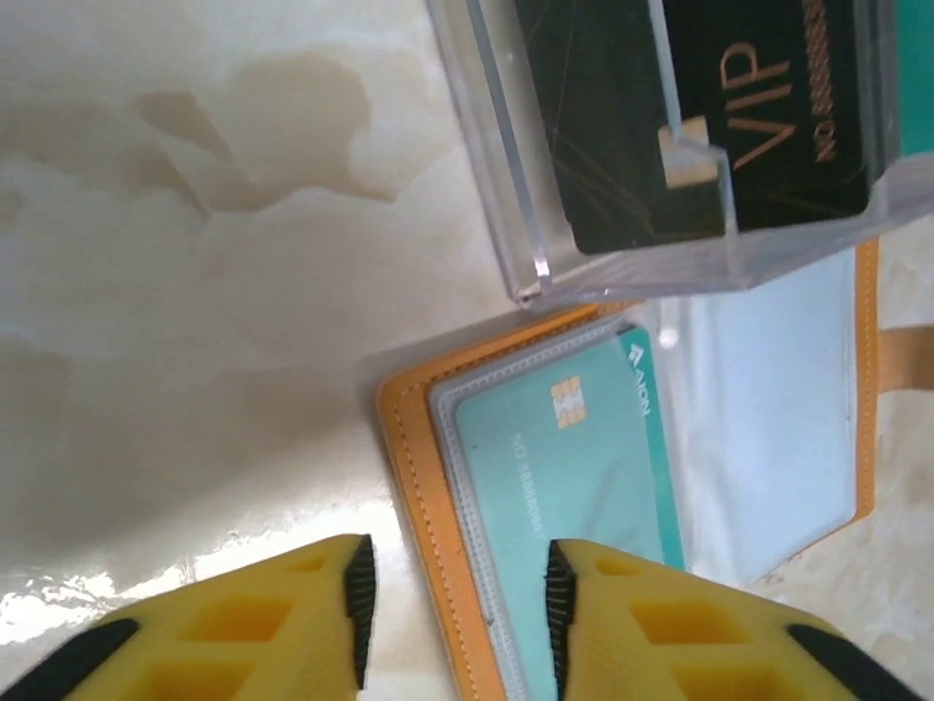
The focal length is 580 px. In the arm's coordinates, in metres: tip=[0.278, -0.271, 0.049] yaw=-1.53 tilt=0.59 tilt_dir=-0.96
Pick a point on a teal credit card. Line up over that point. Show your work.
Teal credit card: at (562, 437)
Going straight down, the gripper lands at: (381, 491)
Gap right in the image ≈ 0.039 m
Gap up in the image ≈ 0.009 m
Image right, in the arm's axes = (cos(yaw), sin(yaw)) = (cos(-1.53), sin(-1.53)) = (0.041, -0.999)
Image up, in the arm's axes = (-sin(yaw), cos(yaw)) = (0.999, 0.041)
Move = gap right × image right + gap up × image up = 0.039 × (0.041, -0.999) + 0.009 × (0.999, 0.041) = (0.011, -0.039) m
Goal = tip + move = (0.278, -0.271) + (0.011, -0.039) = (0.289, -0.310) m
Length of the move = √(0.011² + (-0.039)²) = 0.041 m
Lined up to begin with (within 0.02 m)? 0.041 ≥ 0.02, so no
